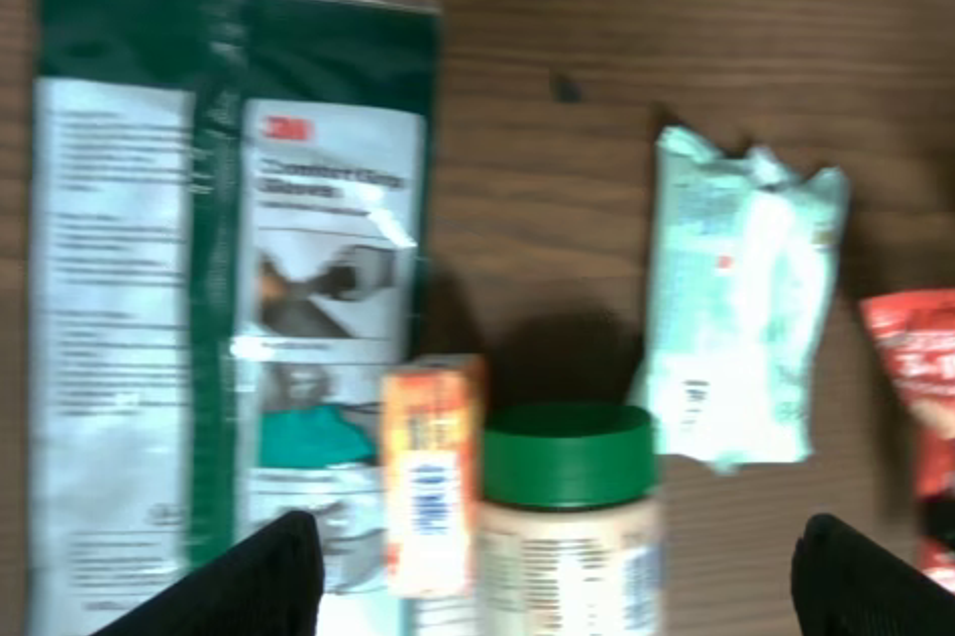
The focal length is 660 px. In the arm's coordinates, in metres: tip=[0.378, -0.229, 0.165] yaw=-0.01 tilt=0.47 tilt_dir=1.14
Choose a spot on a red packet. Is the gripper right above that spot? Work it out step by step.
Red packet: pixel (923, 324)
Spot straight below the gripper: (474, 408)
Gap right in the picture ~ 0.172 m
Gap up in the picture ~ 0.028 m
Picture right, in the arm's axes = (cos(yaw), sin(yaw)) = (cos(-0.01), sin(-0.01)) = (1.000, -0.010)
Picture up, in the arm's axes = (-sin(yaw), cos(yaw)) = (0.010, 1.000)
Move = gap right * picture right + gap up * picture up = 0.172 * (1.000, -0.010) + 0.028 * (0.010, 1.000) = (0.172, 0.026) m
Goal = tip + move = (0.378, -0.229) + (0.172, 0.026) = (0.550, -0.203) m
Distance to move = sqrt(0.172**2 + 0.026**2) = 0.174 m
Lined up (within 0.02 m)? 0.174 >= 0.02, so no
